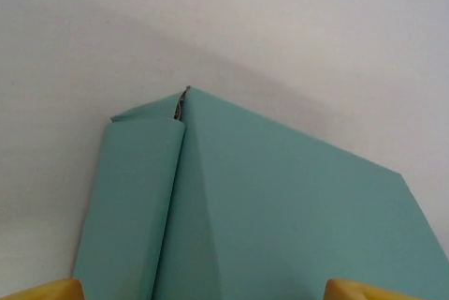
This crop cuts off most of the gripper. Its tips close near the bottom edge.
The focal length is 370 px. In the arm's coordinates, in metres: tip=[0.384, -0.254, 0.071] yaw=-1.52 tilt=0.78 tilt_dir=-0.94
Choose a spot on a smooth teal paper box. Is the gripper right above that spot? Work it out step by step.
Smooth teal paper box: at (276, 212)
Spot straight below the gripper: (209, 296)
Gap right in the image ≈ 0.026 m
Gap up in the image ≈ 0.018 m
Image right, in the arm's axes = (cos(yaw), sin(yaw)) = (cos(-1.52), sin(-1.52)) = (0.051, -0.999)
Image up, in the arm's axes = (-sin(yaw), cos(yaw)) = (0.999, 0.051)
Move = gap right · image right + gap up · image up = 0.026 · (0.051, -0.999) + 0.018 · (0.999, 0.051) = (0.019, -0.025) m
New position = tip + move = (0.384, -0.254) + (0.019, -0.025) = (0.403, -0.279) m
Length of the move = √(0.019² + (-0.025)²) = 0.031 m
Lined up (within 0.02 m)? 0.031 ≥ 0.02, so no
